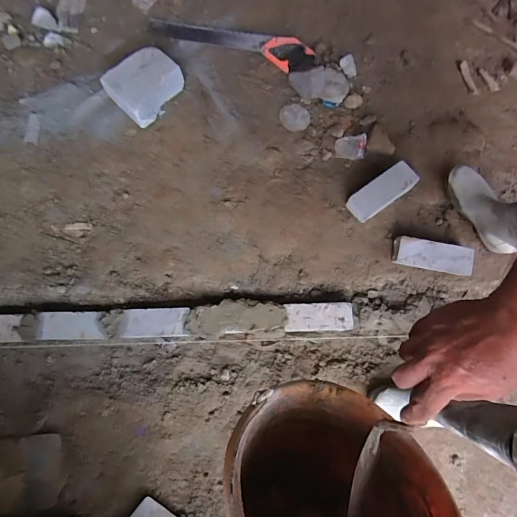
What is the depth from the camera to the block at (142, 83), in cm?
107.2
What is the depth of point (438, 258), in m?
0.96
